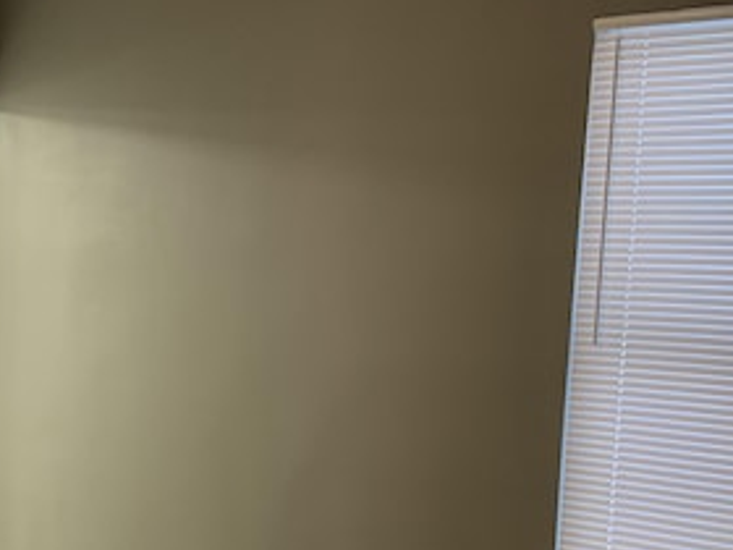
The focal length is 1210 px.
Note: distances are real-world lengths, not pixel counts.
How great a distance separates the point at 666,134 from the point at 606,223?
0.24 metres

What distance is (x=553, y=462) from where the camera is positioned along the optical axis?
3073 mm

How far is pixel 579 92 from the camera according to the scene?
3096 millimetres

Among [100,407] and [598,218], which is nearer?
[598,218]

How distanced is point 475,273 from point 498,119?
0.39m

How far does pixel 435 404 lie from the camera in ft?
10.7

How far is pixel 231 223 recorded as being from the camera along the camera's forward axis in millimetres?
3688

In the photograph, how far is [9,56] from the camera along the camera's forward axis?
14.1 ft

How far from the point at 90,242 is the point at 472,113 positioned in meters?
1.45

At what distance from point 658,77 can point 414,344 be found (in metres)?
0.90

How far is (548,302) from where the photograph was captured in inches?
122

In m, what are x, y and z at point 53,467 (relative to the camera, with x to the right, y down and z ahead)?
(-1.08, 0.66, 4.07)

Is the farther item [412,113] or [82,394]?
[82,394]

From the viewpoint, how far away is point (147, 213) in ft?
12.7

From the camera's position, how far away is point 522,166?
316cm

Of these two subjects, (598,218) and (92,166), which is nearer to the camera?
(598,218)

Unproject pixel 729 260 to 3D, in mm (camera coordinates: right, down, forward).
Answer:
(820, -26, 2902)

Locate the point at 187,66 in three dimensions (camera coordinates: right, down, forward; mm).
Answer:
(-563, -645, 3825)

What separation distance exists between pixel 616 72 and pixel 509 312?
2.07ft

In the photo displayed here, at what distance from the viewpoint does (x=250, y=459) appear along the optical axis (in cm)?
360

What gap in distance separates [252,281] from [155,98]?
720 millimetres
